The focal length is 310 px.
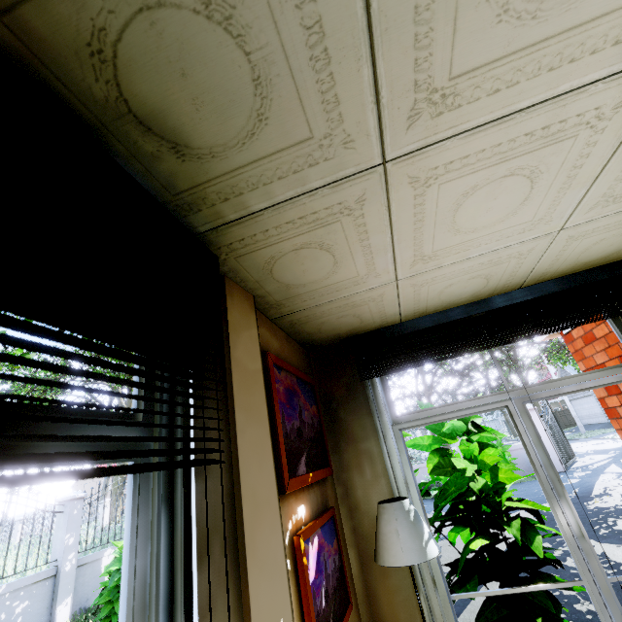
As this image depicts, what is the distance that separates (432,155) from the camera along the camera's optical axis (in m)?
1.21

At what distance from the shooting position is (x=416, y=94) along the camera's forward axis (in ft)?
3.23

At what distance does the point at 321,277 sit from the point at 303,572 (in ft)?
4.93

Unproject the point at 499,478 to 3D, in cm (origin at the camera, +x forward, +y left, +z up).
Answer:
(275, -166, -148)

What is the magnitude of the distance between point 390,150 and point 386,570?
9.03ft

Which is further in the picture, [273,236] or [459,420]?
[459,420]

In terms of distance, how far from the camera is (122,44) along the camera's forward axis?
0.74 meters

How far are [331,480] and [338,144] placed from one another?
95.9 inches

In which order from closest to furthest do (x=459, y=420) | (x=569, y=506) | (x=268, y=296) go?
1. (x=268, y=296)
2. (x=569, y=506)
3. (x=459, y=420)

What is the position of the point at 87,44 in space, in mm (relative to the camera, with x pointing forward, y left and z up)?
(731, 525, 627)

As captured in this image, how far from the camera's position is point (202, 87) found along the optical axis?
856 mm

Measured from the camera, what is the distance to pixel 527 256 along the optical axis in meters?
2.11

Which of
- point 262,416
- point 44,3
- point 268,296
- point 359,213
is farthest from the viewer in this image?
point 268,296

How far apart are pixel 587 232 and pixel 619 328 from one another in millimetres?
1023

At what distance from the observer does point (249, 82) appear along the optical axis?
0.86 m

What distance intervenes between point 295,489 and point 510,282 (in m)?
2.18

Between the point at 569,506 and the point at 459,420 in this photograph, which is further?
the point at 459,420

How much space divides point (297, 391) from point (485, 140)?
178cm

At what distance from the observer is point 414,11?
79 cm

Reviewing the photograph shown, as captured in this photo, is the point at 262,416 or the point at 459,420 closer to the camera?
the point at 262,416

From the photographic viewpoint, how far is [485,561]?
2566 millimetres

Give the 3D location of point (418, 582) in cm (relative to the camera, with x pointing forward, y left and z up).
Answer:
(218, -75, -190)

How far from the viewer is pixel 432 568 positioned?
2230 millimetres
